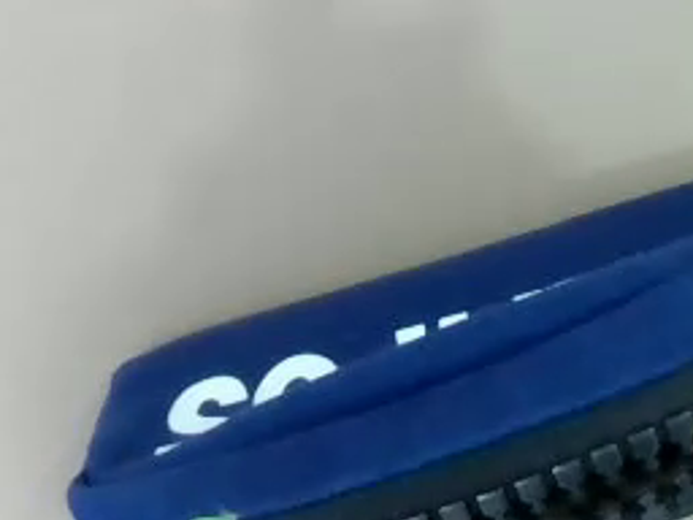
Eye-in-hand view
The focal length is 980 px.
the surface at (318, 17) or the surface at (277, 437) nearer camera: the surface at (277, 437)
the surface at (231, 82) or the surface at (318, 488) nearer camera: the surface at (318, 488)
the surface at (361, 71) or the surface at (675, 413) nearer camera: the surface at (675, 413)
